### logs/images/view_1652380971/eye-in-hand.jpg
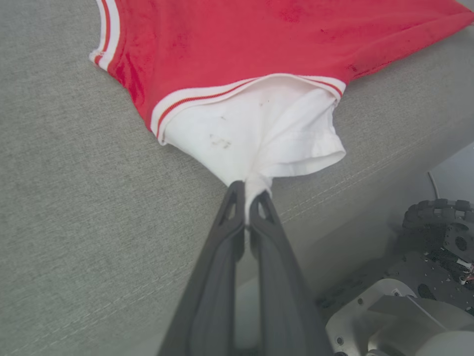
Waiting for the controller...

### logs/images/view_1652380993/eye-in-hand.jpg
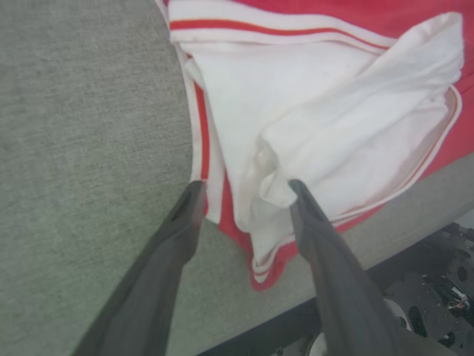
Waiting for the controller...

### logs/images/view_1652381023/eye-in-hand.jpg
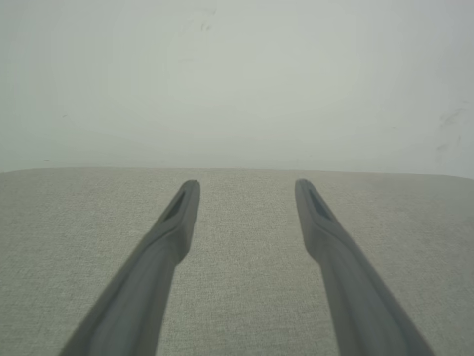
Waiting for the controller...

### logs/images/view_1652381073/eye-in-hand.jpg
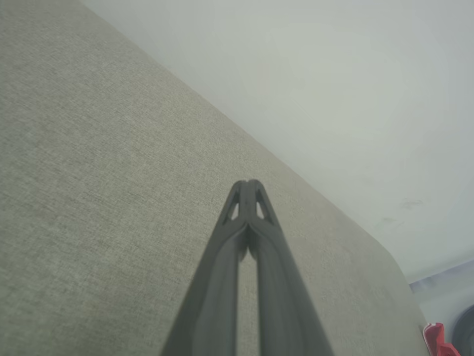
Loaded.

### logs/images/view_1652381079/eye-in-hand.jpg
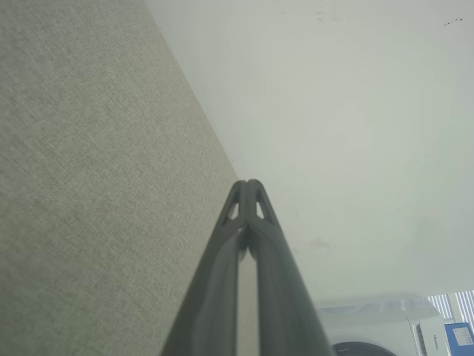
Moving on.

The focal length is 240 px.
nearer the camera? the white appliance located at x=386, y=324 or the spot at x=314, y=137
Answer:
the spot at x=314, y=137
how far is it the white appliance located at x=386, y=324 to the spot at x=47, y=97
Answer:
136cm
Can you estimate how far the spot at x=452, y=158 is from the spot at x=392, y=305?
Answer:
80cm
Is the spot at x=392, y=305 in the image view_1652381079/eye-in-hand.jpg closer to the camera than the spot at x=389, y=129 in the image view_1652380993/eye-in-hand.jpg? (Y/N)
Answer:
N
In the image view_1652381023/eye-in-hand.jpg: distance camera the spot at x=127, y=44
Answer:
51cm
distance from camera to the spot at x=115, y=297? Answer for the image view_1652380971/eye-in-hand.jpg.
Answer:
17cm
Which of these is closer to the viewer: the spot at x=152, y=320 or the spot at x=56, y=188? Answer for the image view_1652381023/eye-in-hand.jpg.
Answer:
the spot at x=152, y=320
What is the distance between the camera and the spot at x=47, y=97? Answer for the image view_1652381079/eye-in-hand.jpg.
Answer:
16cm
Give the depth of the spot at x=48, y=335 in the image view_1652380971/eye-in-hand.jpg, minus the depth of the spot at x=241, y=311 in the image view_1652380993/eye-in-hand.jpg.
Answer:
3cm
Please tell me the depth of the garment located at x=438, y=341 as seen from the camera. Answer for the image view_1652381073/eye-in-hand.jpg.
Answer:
43cm
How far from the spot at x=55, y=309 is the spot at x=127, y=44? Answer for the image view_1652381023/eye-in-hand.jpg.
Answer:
49cm
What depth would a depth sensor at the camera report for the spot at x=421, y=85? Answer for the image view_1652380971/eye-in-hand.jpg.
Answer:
24cm
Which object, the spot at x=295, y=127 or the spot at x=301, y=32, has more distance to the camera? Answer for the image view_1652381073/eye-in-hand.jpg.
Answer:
the spot at x=295, y=127
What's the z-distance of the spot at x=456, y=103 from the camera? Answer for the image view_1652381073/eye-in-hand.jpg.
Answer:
54cm
